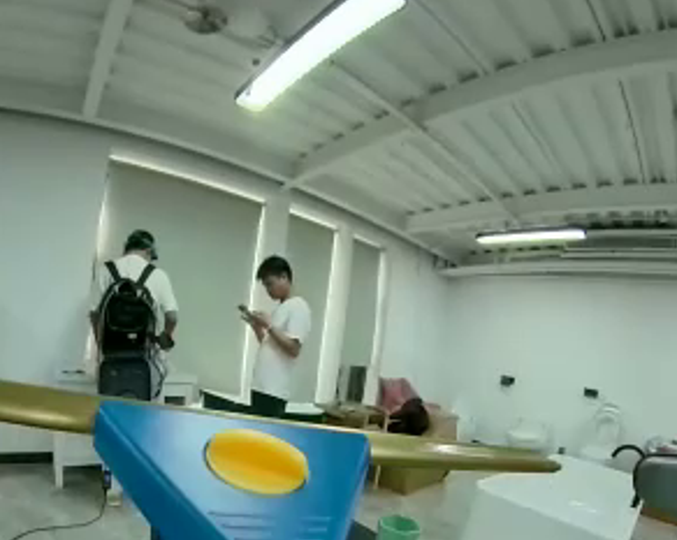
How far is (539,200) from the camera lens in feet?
12.052

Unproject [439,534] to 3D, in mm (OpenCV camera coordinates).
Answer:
(790, 1739, 1977)

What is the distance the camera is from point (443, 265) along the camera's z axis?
594.5cm

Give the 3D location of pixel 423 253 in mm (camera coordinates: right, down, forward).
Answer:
(1291, -271, 5643)

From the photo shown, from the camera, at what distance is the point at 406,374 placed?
5105mm

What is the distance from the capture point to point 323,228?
4.369m

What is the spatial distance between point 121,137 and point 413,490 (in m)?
4.017

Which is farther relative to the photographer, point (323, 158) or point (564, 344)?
point (564, 344)

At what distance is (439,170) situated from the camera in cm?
365.4

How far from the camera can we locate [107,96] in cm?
248.9

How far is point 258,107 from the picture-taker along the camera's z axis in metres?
2.294

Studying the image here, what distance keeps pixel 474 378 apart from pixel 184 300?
4.322 metres

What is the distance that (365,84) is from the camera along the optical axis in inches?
88.66

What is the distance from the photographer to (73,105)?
231.9 centimetres

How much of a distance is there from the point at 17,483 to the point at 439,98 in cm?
400.0

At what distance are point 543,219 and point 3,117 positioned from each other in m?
5.404

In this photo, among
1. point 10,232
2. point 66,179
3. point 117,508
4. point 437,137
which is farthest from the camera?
point 437,137

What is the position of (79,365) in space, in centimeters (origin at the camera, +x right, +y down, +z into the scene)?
(-195.3, 61.3, 216.6)

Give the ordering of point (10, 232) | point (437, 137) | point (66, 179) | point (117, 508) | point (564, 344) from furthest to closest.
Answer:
point (564, 344) → point (437, 137) → point (66, 179) → point (10, 232) → point (117, 508)

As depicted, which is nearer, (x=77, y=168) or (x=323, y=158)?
(x=77, y=168)

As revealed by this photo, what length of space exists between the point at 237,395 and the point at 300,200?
224.6 centimetres

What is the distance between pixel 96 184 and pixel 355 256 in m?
3.099

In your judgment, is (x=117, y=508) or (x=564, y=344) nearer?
(x=117, y=508)
